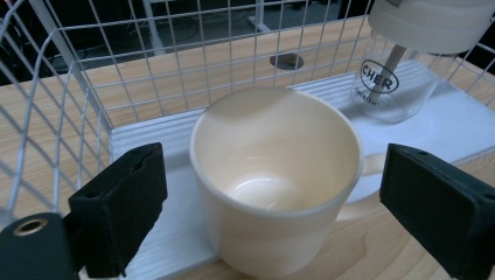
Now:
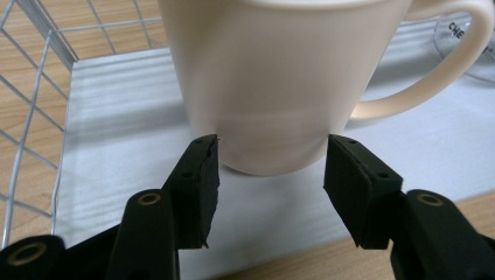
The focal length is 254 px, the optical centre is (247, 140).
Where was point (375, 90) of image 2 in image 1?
hidden
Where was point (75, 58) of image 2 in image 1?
[111, 126]
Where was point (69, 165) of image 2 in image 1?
hidden
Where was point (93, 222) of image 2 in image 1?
hidden
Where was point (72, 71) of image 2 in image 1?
[112, 135]
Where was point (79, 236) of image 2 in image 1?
hidden
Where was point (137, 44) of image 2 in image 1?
[152, 113]
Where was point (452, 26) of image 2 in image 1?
[358, 89]
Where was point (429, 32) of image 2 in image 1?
[351, 90]
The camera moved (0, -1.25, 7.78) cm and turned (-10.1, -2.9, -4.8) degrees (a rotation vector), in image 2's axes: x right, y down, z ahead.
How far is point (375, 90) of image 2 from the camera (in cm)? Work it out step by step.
Match in image 1: hidden, so can't triangulate
Depth ≈ 16.4 cm
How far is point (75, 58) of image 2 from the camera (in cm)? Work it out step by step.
Match in image 1: (111, 126)
Lens distortion: small
Corrected for the turn = (111, 126) rotated by (10.1, 2.9, 4.8) degrees = (127, 70)
Shift in x = 127 − 75 = 52 px
Pixels from centre = 127 − 247 = -120 px
Depth = (focal length × move right − pixels from centre × move ahead) / shift = (254 × 0 − (-120) × 7.78) / 52 = (0 − (-933.6)) / 52 = 933.6 / 52 = 18.0 cm
